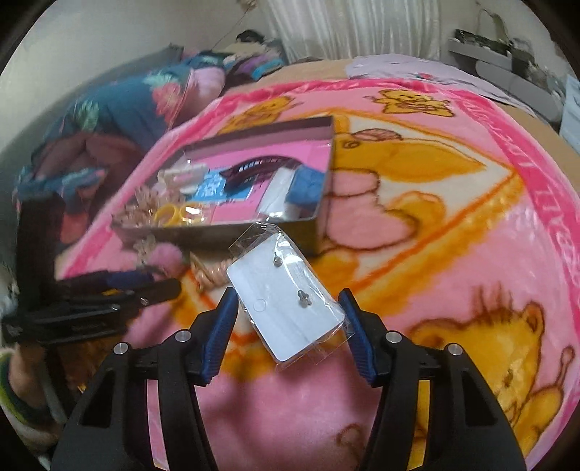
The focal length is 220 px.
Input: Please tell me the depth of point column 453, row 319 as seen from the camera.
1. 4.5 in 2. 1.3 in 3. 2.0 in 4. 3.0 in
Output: 1
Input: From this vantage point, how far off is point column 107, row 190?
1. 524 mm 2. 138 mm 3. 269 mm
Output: 1
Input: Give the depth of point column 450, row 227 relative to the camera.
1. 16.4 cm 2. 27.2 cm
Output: 1
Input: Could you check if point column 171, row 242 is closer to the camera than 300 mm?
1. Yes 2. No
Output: 1
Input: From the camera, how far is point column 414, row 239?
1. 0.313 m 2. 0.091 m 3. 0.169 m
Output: 3
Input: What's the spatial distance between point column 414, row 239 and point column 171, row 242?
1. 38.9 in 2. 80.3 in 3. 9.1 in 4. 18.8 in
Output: 3
